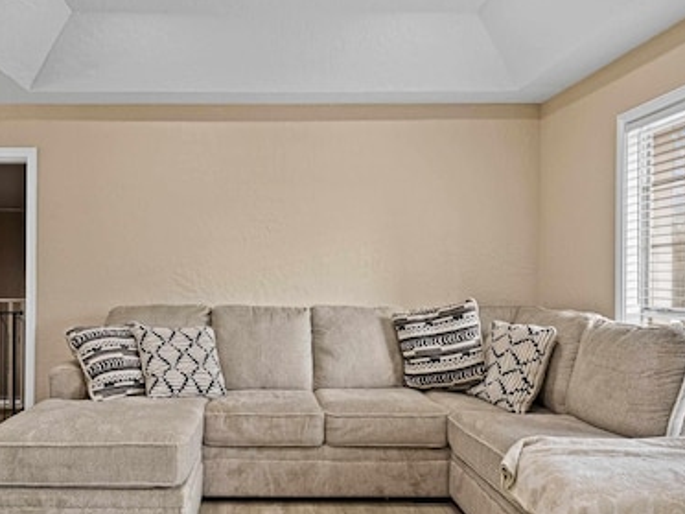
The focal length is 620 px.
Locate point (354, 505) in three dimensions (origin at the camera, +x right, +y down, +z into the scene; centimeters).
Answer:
(5, 126, 312)

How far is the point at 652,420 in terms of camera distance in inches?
103

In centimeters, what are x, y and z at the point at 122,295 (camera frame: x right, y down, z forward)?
(-149, 26, 403)

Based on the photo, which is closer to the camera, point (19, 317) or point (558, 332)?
point (558, 332)

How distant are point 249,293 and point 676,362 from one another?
8.10ft

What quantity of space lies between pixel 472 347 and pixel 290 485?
1.33 metres

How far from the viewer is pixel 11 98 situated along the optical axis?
12.5 ft

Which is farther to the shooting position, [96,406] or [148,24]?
[148,24]

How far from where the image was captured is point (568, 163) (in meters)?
4.14

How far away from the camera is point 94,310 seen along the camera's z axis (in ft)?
13.1

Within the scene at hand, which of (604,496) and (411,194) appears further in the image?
(411,194)

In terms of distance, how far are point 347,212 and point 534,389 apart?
169cm

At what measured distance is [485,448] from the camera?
8.92 ft

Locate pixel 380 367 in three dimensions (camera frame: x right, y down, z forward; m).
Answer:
(0.22, 0.67, 3.81)

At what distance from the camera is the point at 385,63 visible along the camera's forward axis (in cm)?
391

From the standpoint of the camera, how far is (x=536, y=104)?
14.7 ft

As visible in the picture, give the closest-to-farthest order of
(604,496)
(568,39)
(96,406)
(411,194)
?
(604,496)
(96,406)
(568,39)
(411,194)

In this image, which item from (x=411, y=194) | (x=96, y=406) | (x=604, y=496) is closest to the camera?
(x=604, y=496)

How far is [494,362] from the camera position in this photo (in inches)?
140

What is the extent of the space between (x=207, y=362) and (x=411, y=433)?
45.8 inches

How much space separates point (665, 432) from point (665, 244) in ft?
3.57

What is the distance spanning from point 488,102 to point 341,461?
259 cm

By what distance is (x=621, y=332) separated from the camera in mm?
2978
